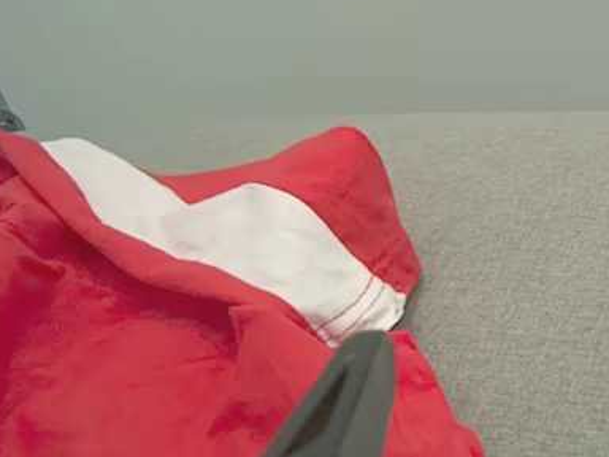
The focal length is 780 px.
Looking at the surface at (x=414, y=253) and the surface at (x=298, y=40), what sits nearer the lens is the surface at (x=414, y=253).
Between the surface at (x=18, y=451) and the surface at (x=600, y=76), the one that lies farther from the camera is the surface at (x=600, y=76).
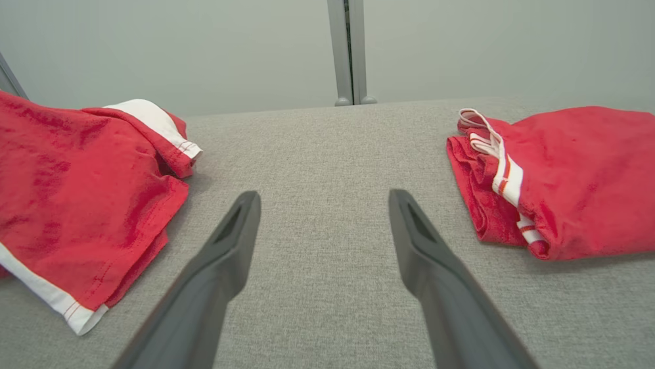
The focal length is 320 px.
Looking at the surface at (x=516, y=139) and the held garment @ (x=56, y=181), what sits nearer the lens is the held garment @ (x=56, y=181).
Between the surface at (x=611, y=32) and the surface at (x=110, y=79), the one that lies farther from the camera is the surface at (x=110, y=79).
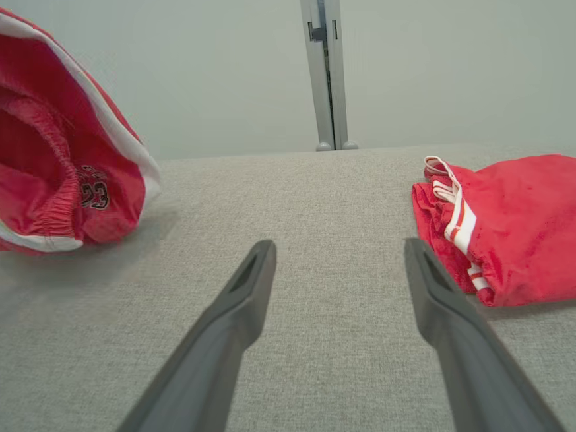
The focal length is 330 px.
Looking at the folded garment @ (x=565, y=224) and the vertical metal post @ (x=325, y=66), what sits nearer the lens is the folded garment.
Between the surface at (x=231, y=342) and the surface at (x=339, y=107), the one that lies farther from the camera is the surface at (x=339, y=107).
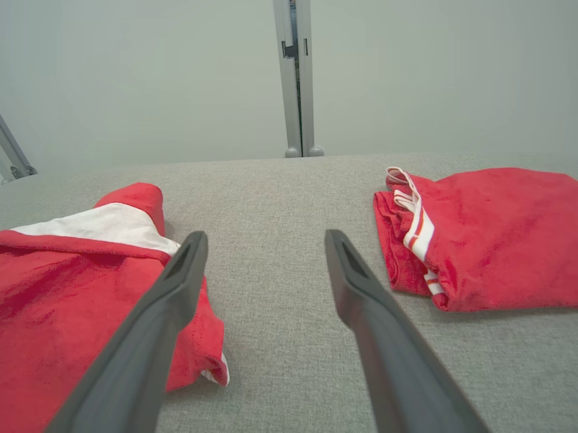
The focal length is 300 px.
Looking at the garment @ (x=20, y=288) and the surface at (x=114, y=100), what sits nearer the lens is the garment @ (x=20, y=288).
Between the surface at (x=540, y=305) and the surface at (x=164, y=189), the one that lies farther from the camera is the surface at (x=164, y=189).
